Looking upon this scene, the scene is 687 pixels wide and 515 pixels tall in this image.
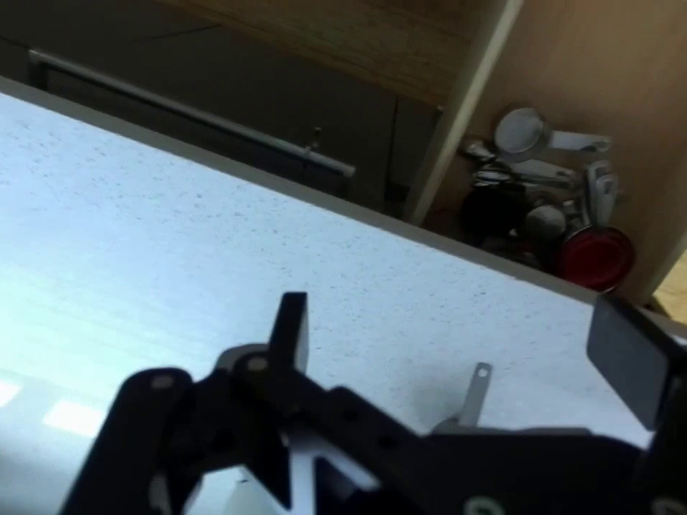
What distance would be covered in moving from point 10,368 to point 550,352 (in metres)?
0.578

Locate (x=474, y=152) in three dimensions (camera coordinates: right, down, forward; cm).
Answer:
(14.3, -11.5, 57.2)

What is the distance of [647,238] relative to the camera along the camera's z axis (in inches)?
23.04

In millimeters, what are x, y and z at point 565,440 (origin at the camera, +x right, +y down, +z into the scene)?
(41, 34, 96)

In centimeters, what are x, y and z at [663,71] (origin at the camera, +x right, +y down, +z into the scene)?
(32.1, -18.7, 52.6)

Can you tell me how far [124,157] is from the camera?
45.2 centimetres

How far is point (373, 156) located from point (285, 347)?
0.582m

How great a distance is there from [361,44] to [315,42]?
105 millimetres

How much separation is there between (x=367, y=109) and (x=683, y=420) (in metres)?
0.862

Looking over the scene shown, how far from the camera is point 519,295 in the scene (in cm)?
47.9

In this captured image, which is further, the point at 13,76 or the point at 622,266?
the point at 622,266

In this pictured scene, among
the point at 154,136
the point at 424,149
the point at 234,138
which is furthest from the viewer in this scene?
the point at 424,149

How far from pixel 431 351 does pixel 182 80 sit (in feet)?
1.489

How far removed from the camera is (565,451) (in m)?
0.092

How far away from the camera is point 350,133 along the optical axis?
2.393 feet

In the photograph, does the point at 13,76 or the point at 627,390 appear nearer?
the point at 627,390

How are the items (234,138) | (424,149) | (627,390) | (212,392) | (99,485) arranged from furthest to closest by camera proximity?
(424,149) → (234,138) → (627,390) → (212,392) → (99,485)

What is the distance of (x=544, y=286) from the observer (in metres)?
0.478

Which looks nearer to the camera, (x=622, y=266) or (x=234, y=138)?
(x=234, y=138)

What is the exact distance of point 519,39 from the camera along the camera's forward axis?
532 mm

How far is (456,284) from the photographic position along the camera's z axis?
481 mm

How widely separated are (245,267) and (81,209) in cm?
15.7

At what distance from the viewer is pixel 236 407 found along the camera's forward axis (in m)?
0.111
